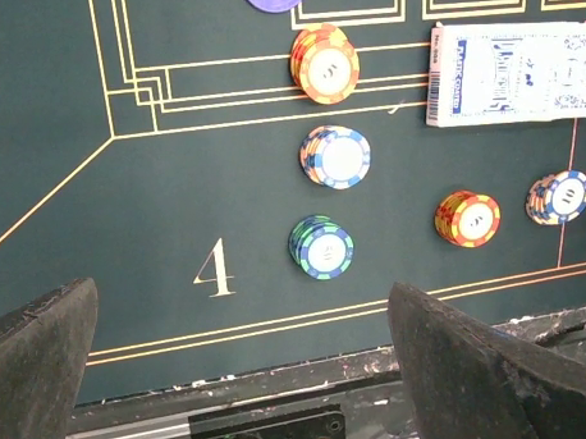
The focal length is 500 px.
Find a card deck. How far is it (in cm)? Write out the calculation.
Position in the image: (526, 72)
Edges: (526, 24), (529, 122)
Size in pixels = sqrt((529 - 526)^2 + (122 - 24)^2) = 98 px
Real size: about 6.7 cm
Depth = focal length * real size / size in pixels = 500 * 6.7 / 98 = 34.2 cm
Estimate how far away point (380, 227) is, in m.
0.38
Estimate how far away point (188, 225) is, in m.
0.35
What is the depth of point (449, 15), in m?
0.34
